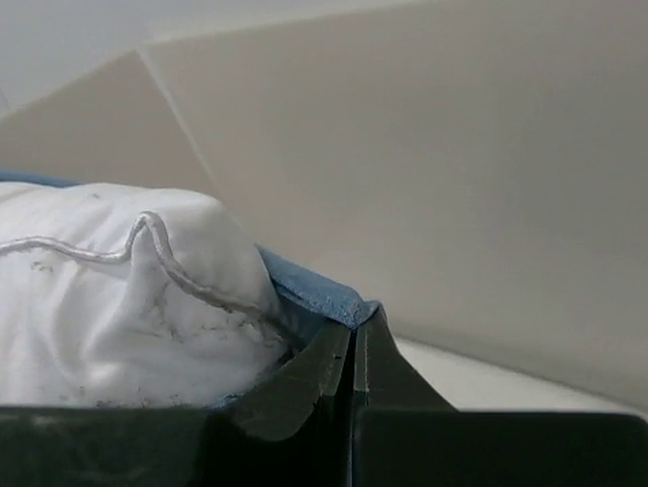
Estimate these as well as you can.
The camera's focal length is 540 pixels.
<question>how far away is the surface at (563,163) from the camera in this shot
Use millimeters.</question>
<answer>about 498 mm</answer>
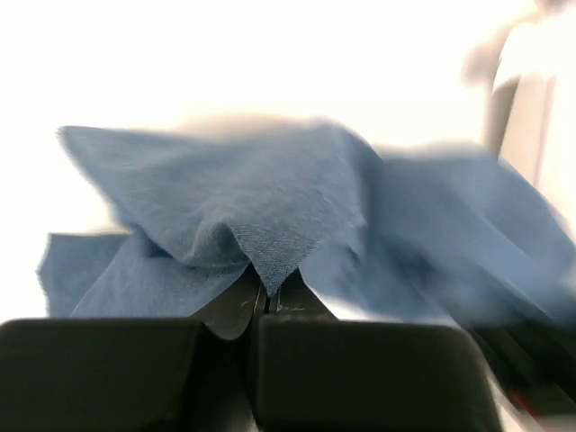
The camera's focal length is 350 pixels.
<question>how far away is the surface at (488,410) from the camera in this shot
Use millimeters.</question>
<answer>about 29 mm</answer>
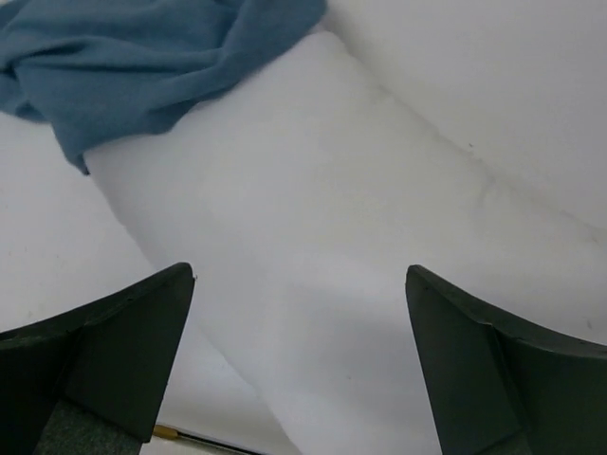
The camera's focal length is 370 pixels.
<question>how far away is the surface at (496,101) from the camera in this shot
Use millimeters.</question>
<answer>about 443 mm</answer>
